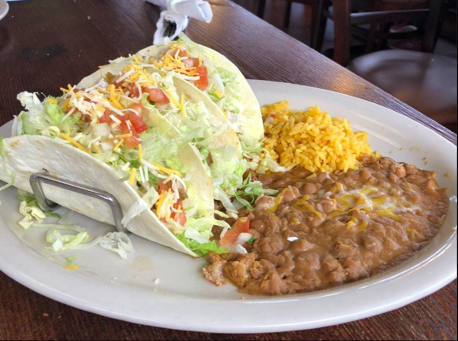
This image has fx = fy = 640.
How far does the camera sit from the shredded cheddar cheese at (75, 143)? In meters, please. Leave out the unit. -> 0.375
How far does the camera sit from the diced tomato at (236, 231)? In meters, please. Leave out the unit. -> 0.398
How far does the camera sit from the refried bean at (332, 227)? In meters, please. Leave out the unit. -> 0.387
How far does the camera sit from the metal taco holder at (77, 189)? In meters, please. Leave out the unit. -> 0.371
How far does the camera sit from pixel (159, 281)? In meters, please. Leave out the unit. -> 0.360
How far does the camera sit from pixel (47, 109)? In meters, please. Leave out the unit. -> 0.389
